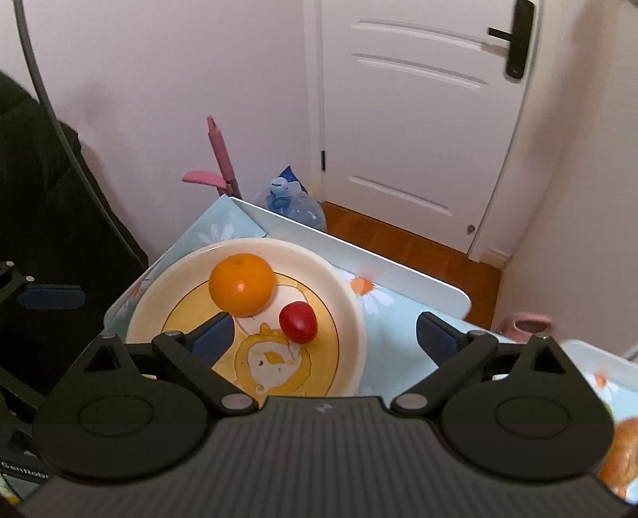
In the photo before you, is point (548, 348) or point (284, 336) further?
point (284, 336)

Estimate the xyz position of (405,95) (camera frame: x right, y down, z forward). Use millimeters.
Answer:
(300, -538, 945)

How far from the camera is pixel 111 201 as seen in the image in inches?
22.95

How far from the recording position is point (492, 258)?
3.914ft

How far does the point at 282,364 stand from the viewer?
0.743ft

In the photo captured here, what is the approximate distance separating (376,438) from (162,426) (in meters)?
0.041

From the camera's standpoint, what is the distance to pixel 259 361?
0.748ft

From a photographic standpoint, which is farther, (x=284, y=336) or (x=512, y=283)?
(x=512, y=283)

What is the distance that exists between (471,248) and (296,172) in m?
0.868

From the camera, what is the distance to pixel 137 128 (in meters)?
0.575

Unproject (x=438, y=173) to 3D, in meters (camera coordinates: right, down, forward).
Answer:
(0.459, -0.281, 1.089)

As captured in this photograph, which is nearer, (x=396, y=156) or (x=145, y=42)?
(x=145, y=42)

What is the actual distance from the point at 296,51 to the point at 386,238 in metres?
0.903

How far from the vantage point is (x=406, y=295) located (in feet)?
0.877

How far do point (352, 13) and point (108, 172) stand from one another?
92.4 centimetres

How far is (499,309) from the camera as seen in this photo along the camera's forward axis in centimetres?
102.5

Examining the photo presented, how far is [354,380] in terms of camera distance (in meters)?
0.189

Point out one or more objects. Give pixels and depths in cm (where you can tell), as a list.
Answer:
- water jug (293, 203)
- small red fruit (298, 322): 22.8 cm
